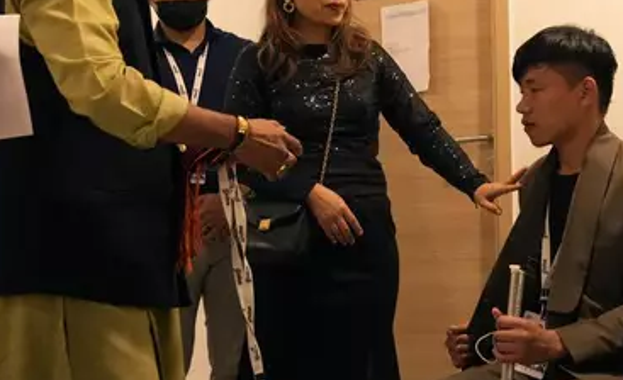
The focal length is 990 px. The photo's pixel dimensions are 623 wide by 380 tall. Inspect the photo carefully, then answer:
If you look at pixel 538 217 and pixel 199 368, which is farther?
pixel 199 368

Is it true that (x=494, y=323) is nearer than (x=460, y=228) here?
Yes

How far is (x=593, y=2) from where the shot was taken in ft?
8.77

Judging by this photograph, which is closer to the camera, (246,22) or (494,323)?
(494,323)

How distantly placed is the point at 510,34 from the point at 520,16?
0.06 m

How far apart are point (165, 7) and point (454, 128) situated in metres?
0.93

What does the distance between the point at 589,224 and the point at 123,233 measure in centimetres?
104

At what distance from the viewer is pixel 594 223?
2.06 m

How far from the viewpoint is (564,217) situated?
7.14 ft

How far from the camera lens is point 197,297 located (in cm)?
282

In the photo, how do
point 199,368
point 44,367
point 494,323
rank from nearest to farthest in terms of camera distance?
point 44,367, point 494,323, point 199,368

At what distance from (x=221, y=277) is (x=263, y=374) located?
29.0 inches

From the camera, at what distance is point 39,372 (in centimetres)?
148

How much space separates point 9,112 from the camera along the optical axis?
49.5 inches

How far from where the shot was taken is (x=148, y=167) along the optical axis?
5.02 ft

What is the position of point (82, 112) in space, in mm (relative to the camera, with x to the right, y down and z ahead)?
(-315, -107, 1394)

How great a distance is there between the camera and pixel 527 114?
2.23 meters

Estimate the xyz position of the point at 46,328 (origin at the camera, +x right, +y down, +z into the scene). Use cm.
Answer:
(-38, 20, 147)

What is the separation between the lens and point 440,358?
300 cm

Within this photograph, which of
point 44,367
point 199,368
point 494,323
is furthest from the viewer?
point 199,368

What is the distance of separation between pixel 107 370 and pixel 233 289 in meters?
1.25

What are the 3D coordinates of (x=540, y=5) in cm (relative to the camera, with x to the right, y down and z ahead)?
(65, -52, 278)

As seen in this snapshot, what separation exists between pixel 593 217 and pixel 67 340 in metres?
1.13
